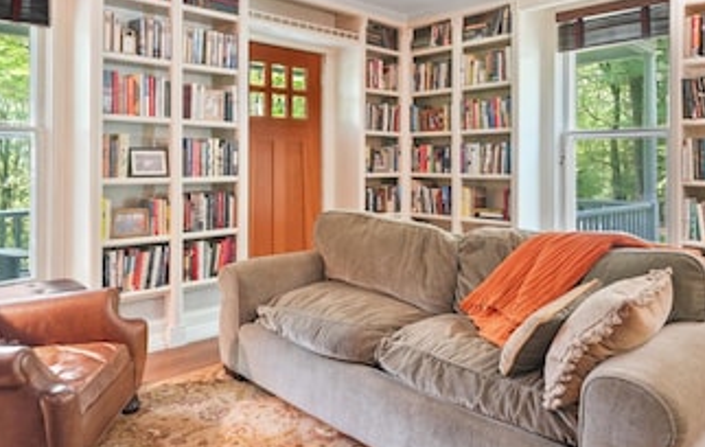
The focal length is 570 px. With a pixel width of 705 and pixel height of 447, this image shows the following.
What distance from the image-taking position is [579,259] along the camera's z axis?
7.23 ft

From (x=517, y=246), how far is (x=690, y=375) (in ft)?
3.48

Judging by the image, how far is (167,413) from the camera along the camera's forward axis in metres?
2.56

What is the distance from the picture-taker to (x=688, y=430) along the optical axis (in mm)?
1429

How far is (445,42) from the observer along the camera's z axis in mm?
4680

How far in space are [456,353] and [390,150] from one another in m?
3.12

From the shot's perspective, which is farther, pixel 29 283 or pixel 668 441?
pixel 29 283

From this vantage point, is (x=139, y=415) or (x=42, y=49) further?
(x=42, y=49)

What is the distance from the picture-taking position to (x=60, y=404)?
1730 millimetres

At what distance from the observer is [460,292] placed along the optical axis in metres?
2.60

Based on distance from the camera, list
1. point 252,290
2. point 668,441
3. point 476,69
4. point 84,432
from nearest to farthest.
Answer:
point 668,441 → point 84,432 → point 252,290 → point 476,69

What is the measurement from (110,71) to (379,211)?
2445 mm

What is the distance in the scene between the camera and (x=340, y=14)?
14.9ft

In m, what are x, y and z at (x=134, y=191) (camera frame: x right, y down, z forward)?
(-1.39, -0.20, 3.54)

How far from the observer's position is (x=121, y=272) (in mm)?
3322

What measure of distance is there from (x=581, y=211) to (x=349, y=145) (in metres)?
1.85

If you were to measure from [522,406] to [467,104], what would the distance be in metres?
3.24

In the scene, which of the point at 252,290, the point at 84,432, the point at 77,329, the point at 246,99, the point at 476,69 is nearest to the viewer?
the point at 84,432

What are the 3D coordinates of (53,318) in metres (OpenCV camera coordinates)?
(-1.24, 0.39, 2.31)

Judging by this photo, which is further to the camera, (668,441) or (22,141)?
(22,141)

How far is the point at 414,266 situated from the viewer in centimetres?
277

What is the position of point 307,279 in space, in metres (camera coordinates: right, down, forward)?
(-0.25, 0.30, 3.08)

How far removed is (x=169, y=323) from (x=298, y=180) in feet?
5.28
